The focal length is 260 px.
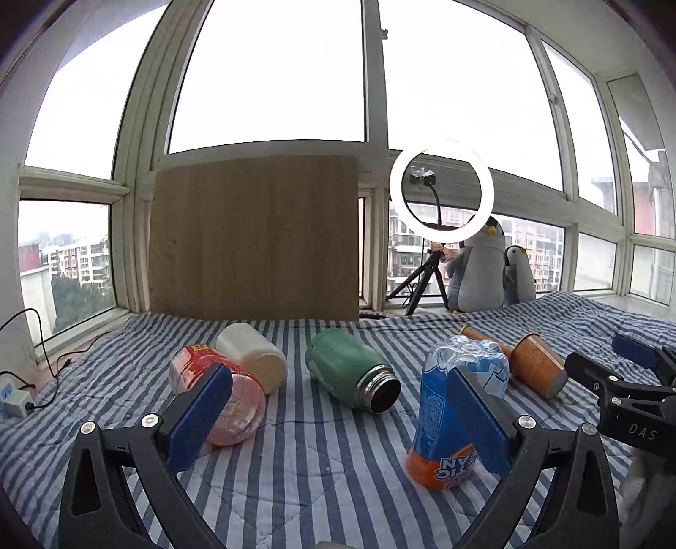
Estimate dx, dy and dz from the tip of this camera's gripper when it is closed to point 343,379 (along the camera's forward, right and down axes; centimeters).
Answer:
(14.0, 0.4, 6.4)

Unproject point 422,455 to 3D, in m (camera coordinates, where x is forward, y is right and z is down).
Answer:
(0.166, 0.064, 0.131)

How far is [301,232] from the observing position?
0.582 meters

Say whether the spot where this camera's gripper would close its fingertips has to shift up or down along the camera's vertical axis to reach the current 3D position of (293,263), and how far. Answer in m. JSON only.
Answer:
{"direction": "up", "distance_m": 0.090}

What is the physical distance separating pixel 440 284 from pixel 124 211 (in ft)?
3.007

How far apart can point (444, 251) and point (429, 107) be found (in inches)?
18.60

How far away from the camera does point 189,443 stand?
0.213 ft

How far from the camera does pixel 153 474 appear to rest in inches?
1.53

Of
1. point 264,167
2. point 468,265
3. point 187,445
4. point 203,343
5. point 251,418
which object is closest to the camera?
point 187,445

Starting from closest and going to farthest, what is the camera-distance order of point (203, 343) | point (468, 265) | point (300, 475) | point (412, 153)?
point (300, 475)
point (203, 343)
point (412, 153)
point (468, 265)

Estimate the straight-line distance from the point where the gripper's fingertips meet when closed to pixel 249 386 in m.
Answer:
0.132

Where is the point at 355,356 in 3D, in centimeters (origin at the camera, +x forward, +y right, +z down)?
(28.5, 1.8, 7.7)

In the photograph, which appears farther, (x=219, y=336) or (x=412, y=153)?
(x=412, y=153)

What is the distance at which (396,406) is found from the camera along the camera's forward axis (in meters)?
0.284

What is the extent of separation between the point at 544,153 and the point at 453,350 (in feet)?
3.675

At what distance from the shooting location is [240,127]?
578mm

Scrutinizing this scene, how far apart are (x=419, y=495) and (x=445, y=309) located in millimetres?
612

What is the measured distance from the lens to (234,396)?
0.677ft

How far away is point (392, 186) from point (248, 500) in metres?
0.639

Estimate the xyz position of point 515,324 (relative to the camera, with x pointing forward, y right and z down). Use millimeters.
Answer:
(522, 425, 88)

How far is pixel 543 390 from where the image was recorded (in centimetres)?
24.3

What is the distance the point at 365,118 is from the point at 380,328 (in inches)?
21.76

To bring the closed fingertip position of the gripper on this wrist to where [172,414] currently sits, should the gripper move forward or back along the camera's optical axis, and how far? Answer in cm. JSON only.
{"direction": "back", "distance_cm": 6.4}

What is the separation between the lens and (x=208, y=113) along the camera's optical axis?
55.3 cm

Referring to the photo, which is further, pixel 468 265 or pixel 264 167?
pixel 468 265

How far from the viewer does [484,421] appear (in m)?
0.071

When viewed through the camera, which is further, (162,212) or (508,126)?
(508,126)
